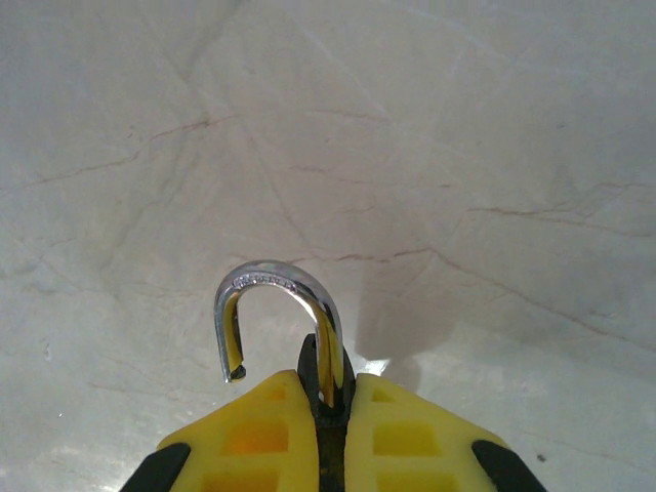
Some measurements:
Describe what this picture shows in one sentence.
An open metal padlock shackle sticks up between the yellow and black jaws of a gripper, above a pale, shiny stone-like surface with reddish-brown veins.

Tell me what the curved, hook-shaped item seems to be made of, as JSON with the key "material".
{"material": "metal"}

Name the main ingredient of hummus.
Chickpeas

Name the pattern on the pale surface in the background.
Marble-like brownish veins

Give me the difference in range between the spot at pixel (107, 271) and the padlock at (275, 274), the first being farther. (Unit: inches) Reply in plain English.
It's 3.7 in farther away.

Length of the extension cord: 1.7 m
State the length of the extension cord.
1.7 m

